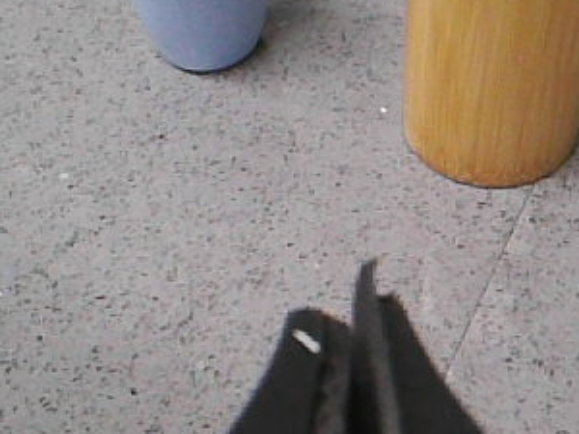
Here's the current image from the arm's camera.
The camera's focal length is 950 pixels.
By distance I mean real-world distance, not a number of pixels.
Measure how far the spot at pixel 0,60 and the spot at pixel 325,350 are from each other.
~42.3 cm
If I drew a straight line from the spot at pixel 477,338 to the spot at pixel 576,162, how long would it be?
Just about 10.1 cm.
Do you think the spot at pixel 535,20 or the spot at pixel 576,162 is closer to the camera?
The spot at pixel 535,20.
